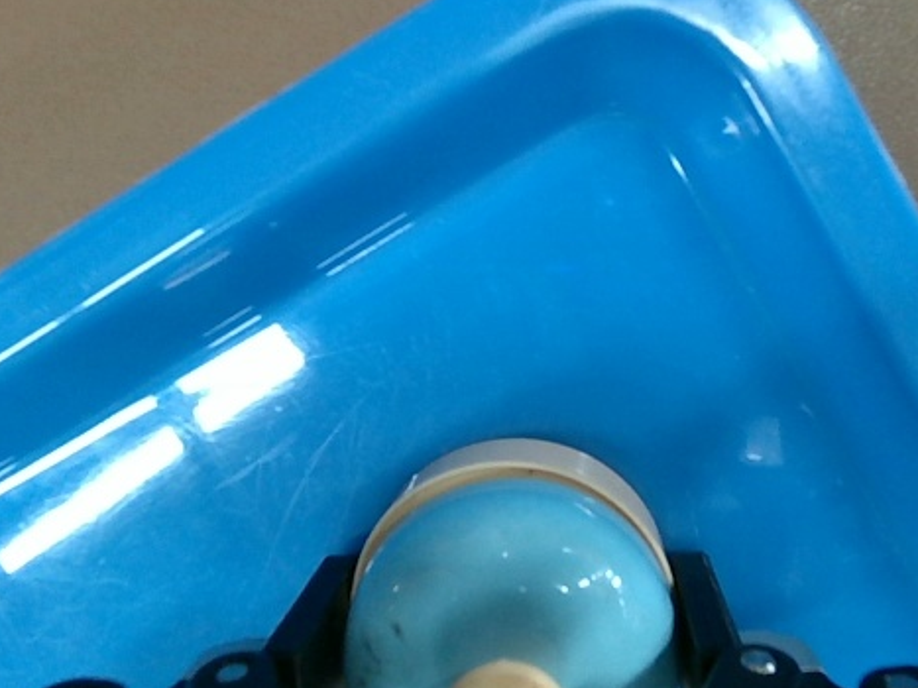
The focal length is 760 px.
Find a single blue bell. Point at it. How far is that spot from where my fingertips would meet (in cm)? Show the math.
Where the fingertips would meet: pixel (514, 584), depth ≈ 16.4 cm
Single blue bell: pixel (510, 618), depth ≈ 11.7 cm
Forward = object depth - fingertip depth = 11.7 - 16.4 = -4.7 cm
Right of the fingertips ≈ 0.2 cm
Down from the fingertips ≈ -1.2 cm
Straight-line distance = sqrt(forward^2 + right^2 + down^2) = sqrt((-4.7)^2 + 0.2^2 + (-1.2)^2) = 4.9 cm
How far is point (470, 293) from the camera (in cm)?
14.8
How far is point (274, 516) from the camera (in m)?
0.154
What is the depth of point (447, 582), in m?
0.120
